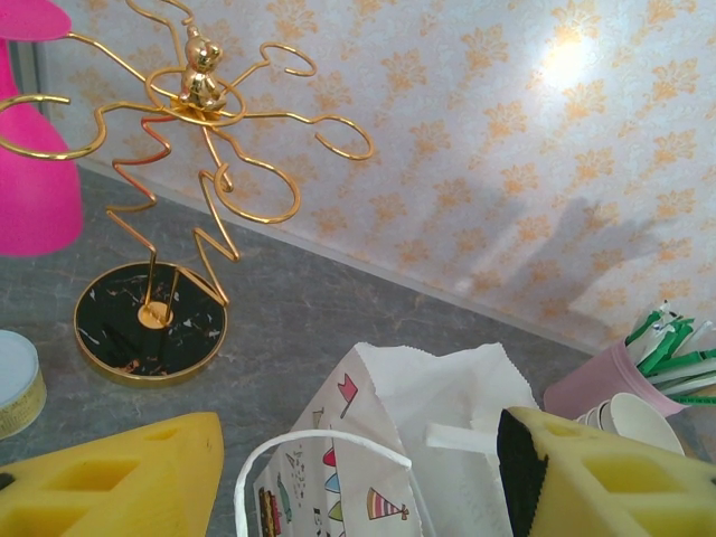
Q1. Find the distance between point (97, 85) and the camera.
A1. 56.8 cm

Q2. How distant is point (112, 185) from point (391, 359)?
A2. 52.6 cm

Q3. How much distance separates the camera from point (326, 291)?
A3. 63.5 cm

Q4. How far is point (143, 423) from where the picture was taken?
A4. 42.7 cm

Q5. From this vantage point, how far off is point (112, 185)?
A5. 60.6 cm

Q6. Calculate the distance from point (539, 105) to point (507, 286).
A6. 31.9 cm

